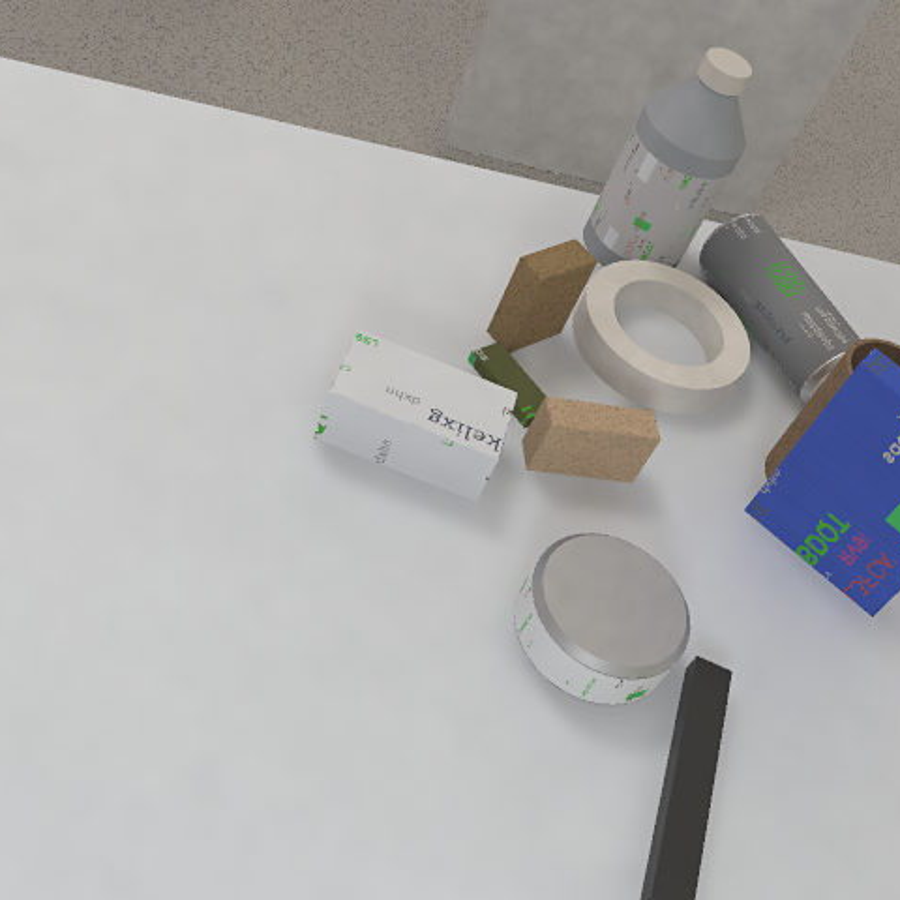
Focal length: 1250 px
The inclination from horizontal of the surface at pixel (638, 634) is 0 deg.
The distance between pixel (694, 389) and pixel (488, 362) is 5.0 inches.
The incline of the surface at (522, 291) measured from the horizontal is 90 deg.
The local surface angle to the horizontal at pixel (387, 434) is 90 deg.
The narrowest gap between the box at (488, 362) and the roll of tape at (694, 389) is 2.1 inches.
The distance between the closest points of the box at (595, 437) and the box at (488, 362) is 0.4 inches.
